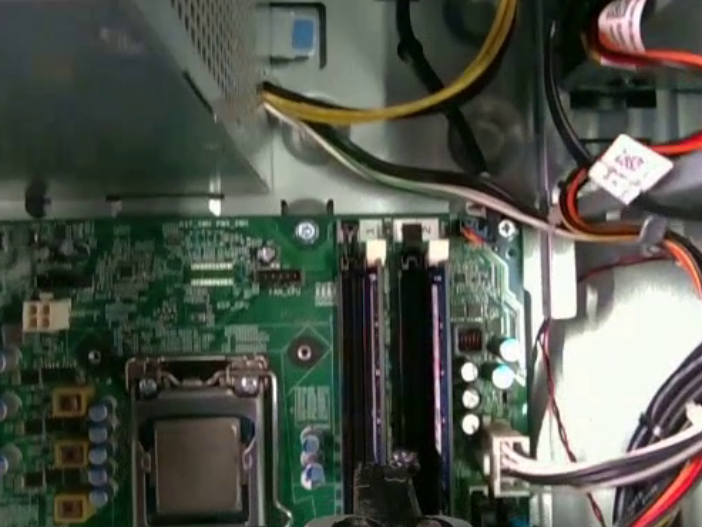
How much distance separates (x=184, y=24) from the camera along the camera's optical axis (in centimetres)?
9.1

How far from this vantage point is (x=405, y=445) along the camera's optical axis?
0.195m

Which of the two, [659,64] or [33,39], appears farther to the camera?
[659,64]

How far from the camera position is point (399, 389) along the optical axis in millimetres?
197

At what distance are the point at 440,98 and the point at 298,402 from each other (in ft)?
0.374

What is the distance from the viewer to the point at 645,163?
5.08 inches

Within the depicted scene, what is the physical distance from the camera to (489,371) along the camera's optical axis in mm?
199

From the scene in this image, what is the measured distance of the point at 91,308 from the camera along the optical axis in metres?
0.201

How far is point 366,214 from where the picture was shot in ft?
0.678

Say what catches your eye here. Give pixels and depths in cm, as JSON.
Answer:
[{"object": "processor socket", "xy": [197, 465], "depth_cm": 19.4}, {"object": "motherboard", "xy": [181, 275], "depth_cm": 20.3}]

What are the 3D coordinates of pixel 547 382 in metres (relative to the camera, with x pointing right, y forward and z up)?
(0.075, 0.216, -0.046)

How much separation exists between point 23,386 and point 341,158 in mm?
139

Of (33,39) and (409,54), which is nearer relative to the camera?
(33,39)

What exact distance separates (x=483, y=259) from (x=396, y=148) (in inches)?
2.11

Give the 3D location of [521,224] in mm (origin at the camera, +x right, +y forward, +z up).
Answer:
(62, 206, 14)

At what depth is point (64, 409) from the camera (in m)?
0.193

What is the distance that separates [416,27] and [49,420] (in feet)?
0.657

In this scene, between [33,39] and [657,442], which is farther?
[657,442]
